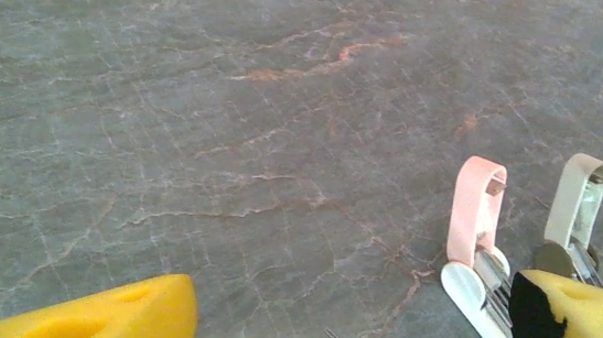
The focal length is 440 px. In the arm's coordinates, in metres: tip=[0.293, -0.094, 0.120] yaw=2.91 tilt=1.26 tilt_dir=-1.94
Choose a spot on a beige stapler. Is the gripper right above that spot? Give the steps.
Beige stapler: at (574, 205)
Where the gripper would land: below the picture
Offset right in the picture ≈ 0.159 m
Offset up in the picture ≈ 0.102 m
Picture right, in the arm's axes = (cos(yaw), sin(yaw)) = (cos(2.91), sin(2.91)) = (-0.973, 0.230)
Picture up, in the arm's axes = (-sin(yaw), cos(yaw)) = (-0.230, -0.973)
Move = offset right × picture right + offset up × picture up = 0.159 × (-0.973, 0.230) + 0.102 × (-0.230, -0.973) = (-0.178, -0.063) m
New position = tip + move = (0.293, -0.094) + (-0.178, -0.063) = (0.115, -0.157) m
Distance to move = √((-0.178)² + (-0.063)²) = 0.189 m
Lined up (within 0.02 m)? 0.189 ≥ 0.02, so no
